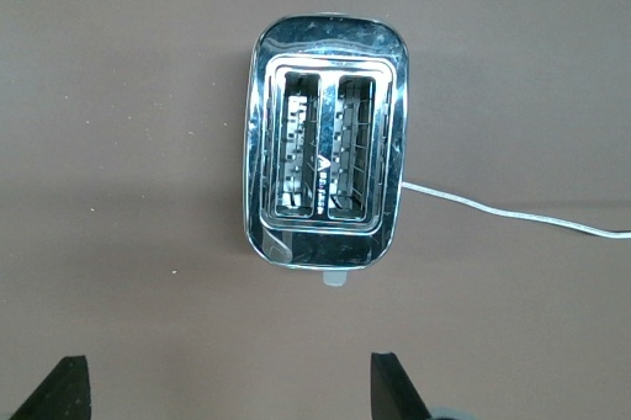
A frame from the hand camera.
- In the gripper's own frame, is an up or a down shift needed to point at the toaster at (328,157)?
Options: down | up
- up
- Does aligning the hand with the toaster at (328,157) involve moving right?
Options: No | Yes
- Yes
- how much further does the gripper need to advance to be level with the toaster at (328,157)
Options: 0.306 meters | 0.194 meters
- 0.306 meters
